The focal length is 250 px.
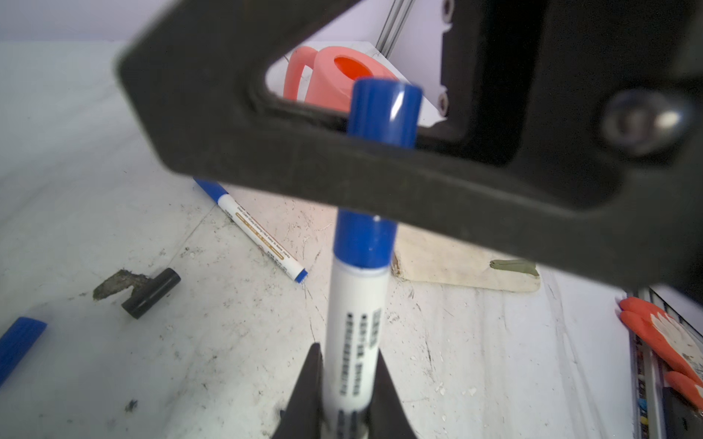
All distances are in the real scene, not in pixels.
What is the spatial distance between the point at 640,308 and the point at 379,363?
574 millimetres

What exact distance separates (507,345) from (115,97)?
0.486 meters

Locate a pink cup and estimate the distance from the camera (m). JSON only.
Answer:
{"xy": [323, 75], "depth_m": 0.201}

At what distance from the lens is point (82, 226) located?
0.182 m

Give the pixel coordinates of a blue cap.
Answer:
(384, 113)

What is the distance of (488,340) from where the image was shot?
11.11 inches

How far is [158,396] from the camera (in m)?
0.155

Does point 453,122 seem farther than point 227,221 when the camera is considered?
No

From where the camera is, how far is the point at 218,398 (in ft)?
0.548

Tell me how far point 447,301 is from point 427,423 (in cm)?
11.3

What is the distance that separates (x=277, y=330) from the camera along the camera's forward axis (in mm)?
202

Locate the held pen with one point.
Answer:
[357, 325]

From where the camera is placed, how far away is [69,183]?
0.192 metres

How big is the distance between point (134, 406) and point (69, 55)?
12.77 inches

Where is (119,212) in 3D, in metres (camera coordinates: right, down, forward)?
(-0.188, -0.005, 0.197)

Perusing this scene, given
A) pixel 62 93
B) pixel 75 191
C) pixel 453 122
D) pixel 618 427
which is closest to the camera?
pixel 453 122

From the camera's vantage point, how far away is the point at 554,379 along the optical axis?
29.2 centimetres

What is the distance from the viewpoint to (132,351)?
161mm

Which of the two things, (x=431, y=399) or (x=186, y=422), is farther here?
(x=431, y=399)

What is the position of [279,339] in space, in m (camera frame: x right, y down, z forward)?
(-0.057, 0.089, 0.199)
